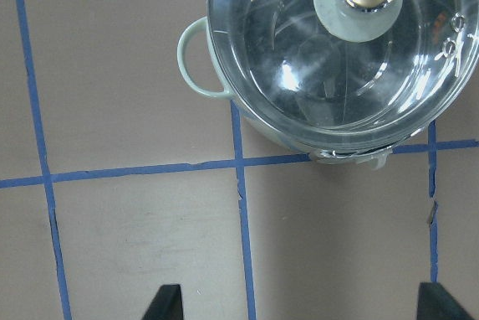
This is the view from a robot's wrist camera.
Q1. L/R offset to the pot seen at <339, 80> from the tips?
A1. right 5.9 cm

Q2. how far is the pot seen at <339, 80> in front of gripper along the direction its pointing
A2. about 31.2 cm

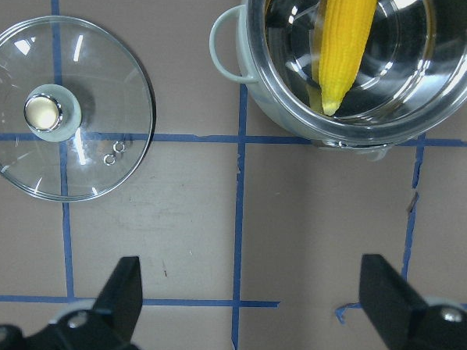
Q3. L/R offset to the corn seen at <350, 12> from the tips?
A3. right 11.0 cm

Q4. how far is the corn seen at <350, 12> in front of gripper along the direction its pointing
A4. about 24.6 cm

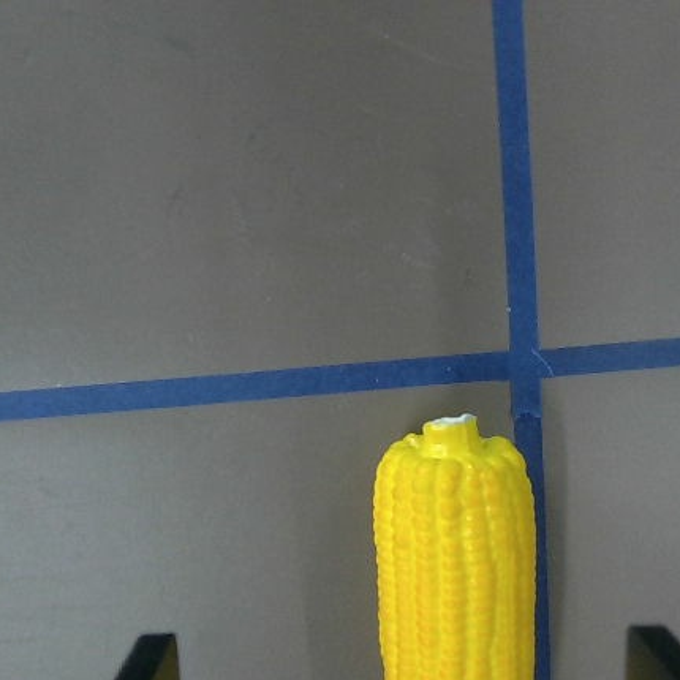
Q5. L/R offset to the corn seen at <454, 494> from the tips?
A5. right 2.0 cm

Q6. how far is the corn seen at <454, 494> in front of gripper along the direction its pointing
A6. about 5.7 cm

